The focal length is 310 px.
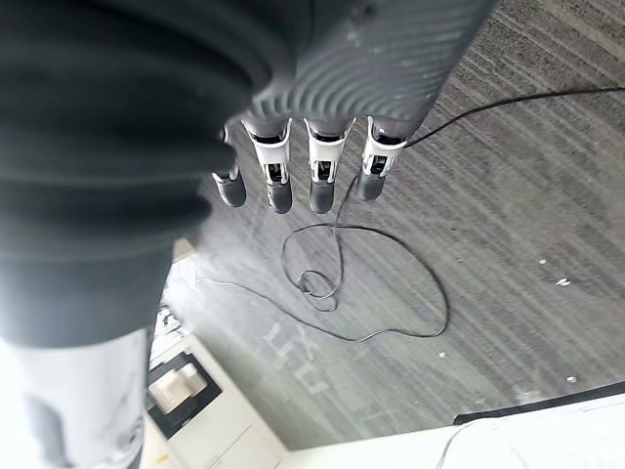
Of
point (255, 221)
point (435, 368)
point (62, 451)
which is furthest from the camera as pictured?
point (255, 221)

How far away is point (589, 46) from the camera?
18.72 inches

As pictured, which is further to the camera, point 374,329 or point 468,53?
point 374,329

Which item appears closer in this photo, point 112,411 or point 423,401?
point 112,411

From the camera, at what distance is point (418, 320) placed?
1.01 metres

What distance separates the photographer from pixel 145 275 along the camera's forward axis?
2.49 inches

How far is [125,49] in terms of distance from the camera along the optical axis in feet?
0.15

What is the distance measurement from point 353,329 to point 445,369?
0.36 meters

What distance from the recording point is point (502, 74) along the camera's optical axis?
570 millimetres

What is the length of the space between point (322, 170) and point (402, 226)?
0.78 meters

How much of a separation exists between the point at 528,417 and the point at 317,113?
997 mm

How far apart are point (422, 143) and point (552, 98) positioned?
9.72 inches

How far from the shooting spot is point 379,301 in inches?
43.00

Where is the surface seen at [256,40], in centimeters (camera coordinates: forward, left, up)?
(6.1, 0.8, 4.2)

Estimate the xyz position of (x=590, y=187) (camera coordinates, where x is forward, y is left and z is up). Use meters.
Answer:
(0.568, -0.543, 0.117)

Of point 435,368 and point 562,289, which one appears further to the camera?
point 435,368

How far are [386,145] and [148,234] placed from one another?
10.8cm

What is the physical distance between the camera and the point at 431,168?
2.467ft

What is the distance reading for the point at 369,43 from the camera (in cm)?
7.2

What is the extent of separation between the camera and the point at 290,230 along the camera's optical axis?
4.093 feet

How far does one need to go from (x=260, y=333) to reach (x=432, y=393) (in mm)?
1021

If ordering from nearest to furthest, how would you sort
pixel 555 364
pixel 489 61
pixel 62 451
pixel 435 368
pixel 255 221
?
pixel 62 451, pixel 489 61, pixel 555 364, pixel 435 368, pixel 255 221

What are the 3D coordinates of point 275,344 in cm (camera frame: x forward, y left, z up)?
(177.2, 12.6, -54.5)
